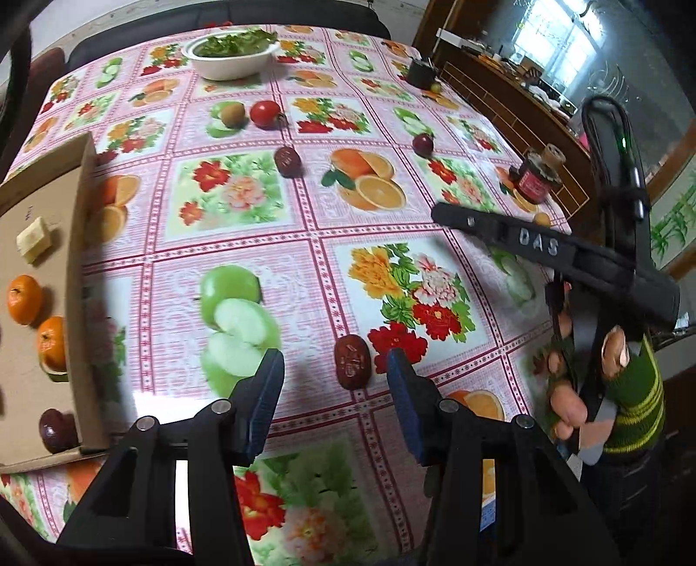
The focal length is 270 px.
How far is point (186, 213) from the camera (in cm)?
17.9
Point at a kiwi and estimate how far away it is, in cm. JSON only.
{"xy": [231, 115], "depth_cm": 22.3}
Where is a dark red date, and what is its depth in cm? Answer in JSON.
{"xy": [353, 362], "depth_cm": 13.7}
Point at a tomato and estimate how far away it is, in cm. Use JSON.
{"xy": [266, 113], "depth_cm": 22.5}
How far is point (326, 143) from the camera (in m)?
0.250
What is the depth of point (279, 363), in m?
0.109
